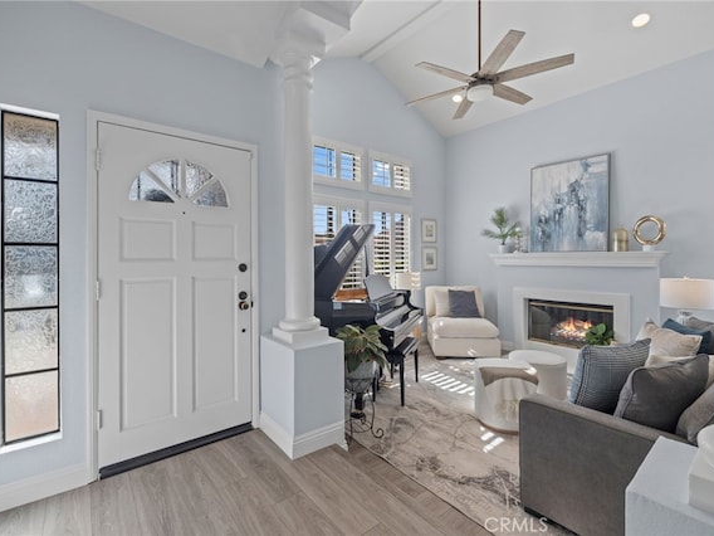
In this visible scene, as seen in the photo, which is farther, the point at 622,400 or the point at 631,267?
the point at 631,267

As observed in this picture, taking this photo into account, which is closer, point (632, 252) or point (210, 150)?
point (210, 150)

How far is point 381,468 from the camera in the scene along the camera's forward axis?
233cm

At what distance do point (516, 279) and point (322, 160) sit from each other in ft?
10.7

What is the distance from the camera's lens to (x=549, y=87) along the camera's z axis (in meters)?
4.67

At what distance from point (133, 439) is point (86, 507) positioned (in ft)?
1.39

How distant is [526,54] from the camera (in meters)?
4.23

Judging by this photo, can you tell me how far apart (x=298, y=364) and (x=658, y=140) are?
15.3 ft

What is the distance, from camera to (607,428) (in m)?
1.60

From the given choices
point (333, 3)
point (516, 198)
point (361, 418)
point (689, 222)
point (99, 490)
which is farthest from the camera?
point (516, 198)

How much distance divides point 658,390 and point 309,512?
69.6 inches

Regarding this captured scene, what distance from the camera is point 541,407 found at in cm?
183

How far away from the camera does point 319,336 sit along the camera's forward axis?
2.60 m

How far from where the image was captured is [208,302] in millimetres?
2526

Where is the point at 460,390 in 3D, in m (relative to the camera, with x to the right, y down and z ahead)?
(1.08, 1.29, 3.71)

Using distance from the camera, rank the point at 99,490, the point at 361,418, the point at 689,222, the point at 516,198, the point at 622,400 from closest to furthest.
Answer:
the point at 622,400, the point at 99,490, the point at 361,418, the point at 689,222, the point at 516,198

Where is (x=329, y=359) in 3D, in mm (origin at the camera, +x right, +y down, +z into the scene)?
(-201, 662, 2532)

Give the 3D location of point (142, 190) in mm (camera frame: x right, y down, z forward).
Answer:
(-1434, -515, 2282)

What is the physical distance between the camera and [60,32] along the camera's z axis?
201 cm

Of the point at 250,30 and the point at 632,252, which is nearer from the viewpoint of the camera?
the point at 250,30

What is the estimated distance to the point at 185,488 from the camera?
2.01 metres

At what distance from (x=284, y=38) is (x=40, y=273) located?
7.15 feet

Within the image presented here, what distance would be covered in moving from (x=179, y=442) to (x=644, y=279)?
16.2 feet
